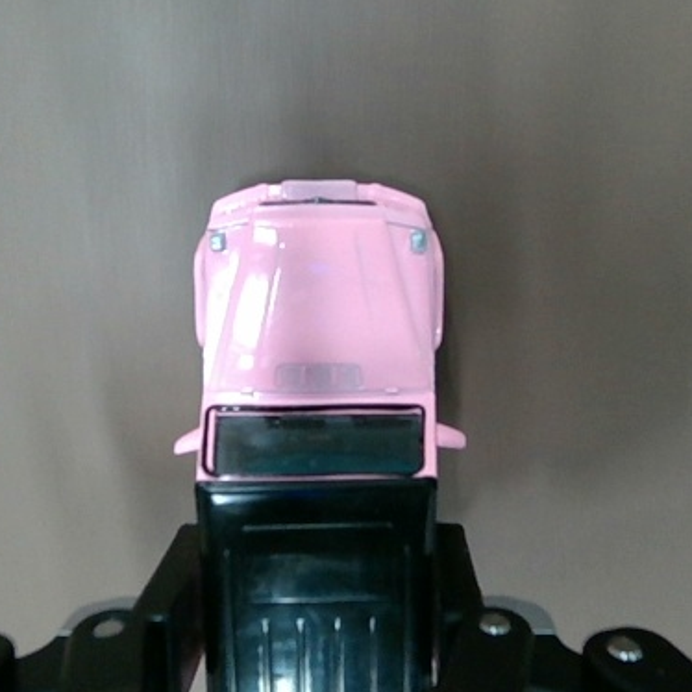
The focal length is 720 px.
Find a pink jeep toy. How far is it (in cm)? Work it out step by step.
Pixel: (319, 280)
Opposite edges: (314, 182), (319, 476)
Span in pixels = sqrt((319 - 314)^2 + (476 - 182)^2) = 294 px
Physical span: about 5.8 cm
Distance from the camera = focal length * physical span / span in pixels = 720 * 5.8 / 294 = 14.2 cm
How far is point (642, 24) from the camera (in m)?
0.155
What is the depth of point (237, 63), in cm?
15.4
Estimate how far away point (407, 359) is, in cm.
13.8
